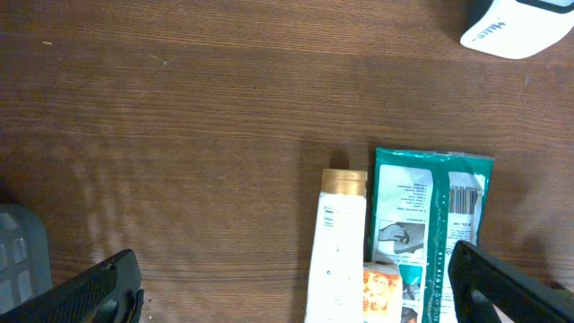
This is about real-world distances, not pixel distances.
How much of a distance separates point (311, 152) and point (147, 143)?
0.19m

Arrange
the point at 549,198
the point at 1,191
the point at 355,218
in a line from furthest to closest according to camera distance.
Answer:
the point at 549,198 → the point at 1,191 → the point at 355,218

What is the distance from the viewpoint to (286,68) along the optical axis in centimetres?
33.6

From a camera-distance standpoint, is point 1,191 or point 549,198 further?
point 549,198

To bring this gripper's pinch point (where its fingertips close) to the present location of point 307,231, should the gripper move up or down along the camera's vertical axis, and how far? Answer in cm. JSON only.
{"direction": "down", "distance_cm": 4.6}

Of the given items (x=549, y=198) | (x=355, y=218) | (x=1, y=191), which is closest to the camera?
(x=355, y=218)

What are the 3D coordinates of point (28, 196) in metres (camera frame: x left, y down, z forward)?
(0.285, 0.037, 0.316)

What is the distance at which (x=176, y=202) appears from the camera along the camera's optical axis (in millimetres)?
328

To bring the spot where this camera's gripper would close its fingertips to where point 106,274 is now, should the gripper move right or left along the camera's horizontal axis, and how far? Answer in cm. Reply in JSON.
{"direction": "left", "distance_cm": 4.9}

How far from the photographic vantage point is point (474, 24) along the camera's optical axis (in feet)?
1.02

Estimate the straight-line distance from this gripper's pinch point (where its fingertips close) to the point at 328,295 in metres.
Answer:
0.24

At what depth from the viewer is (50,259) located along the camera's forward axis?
0.32 meters

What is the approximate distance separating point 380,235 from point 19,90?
43.1 centimetres

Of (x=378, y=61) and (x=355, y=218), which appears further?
(x=378, y=61)

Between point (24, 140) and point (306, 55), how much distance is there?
327 millimetres

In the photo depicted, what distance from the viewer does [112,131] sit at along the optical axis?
323 mm

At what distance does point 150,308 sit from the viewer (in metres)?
0.33

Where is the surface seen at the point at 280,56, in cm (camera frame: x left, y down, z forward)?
(0.9, -12.1, 33.6)

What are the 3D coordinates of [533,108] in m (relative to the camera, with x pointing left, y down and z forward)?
(-0.304, -0.067, 0.358)

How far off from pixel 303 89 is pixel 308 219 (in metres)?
0.15

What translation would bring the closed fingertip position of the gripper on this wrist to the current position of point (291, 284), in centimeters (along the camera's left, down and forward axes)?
(-0.5, 10.9, 24.2)

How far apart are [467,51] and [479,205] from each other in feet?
0.61

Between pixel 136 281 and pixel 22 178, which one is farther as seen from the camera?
pixel 22 178

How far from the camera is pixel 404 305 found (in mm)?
325

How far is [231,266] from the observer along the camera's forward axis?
1.089 feet

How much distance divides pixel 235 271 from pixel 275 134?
16.4 cm

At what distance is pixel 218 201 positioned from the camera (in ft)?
1.09
